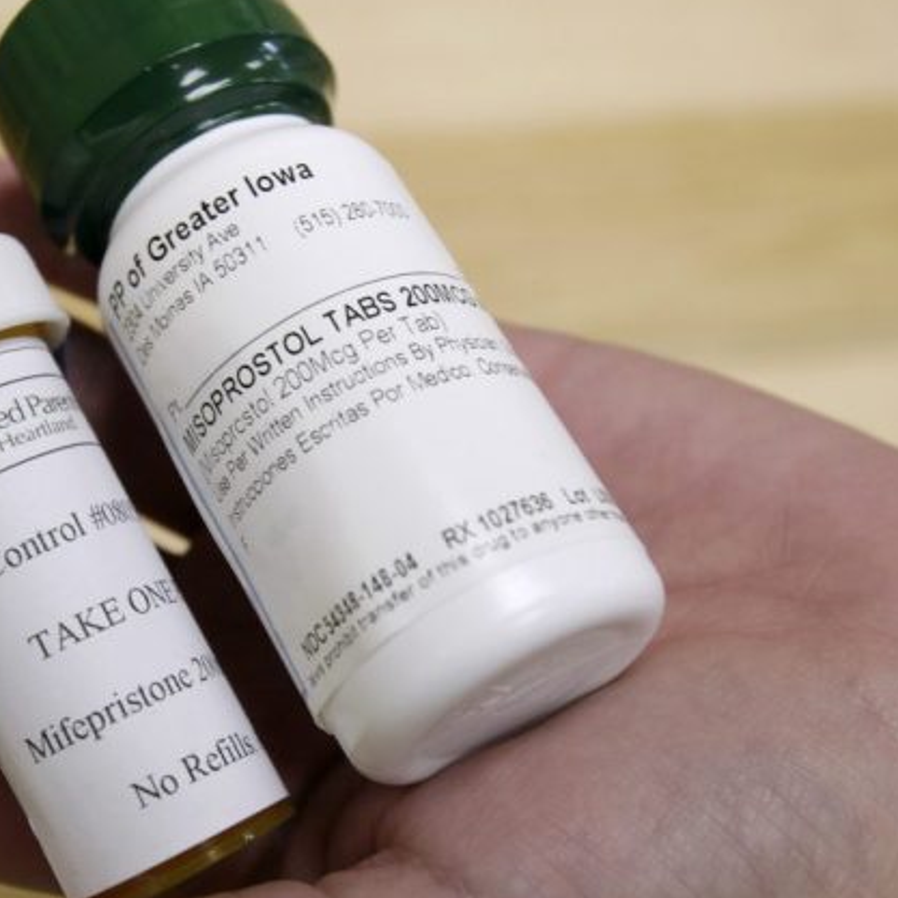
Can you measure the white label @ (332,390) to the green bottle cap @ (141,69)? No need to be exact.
roughly 4 centimetres
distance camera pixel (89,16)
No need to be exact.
The camera is 25 centimetres from pixel (89,16).
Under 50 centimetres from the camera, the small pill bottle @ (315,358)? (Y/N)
Y
